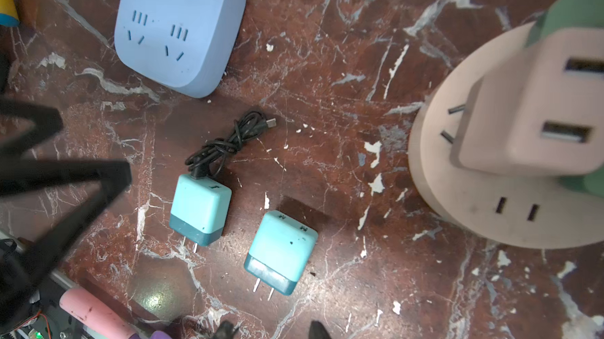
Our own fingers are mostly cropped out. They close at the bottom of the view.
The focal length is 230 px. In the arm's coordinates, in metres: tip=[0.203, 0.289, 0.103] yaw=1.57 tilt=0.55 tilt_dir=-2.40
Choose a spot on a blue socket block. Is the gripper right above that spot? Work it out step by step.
Blue socket block: pixel (284, 240)
Spot straight below the gripper: (303, 272)
Offset right in the image ≈ -0.013 m
Offset up in the image ≈ 0.020 m
Image right, in the arm's axes = (cos(yaw), sin(yaw)) = (cos(1.57), sin(1.57)) = (0.001, 1.000)
Image up, in the arm's axes = (-sin(yaw), cos(yaw)) = (-1.000, 0.001)
Move = offset right × image right + offset up × image up = -0.013 × (0.001, 1.000) + 0.020 × (-1.000, 0.001) = (-0.020, -0.013) m
Goal = tip + move = (0.203, 0.289) + (-0.020, -0.013) = (0.183, 0.276) m
Distance to move = √((-0.020)² + (-0.013)²) = 0.024 m
Lined up (within 0.02 m)? 0.024 ≥ 0.02, so no
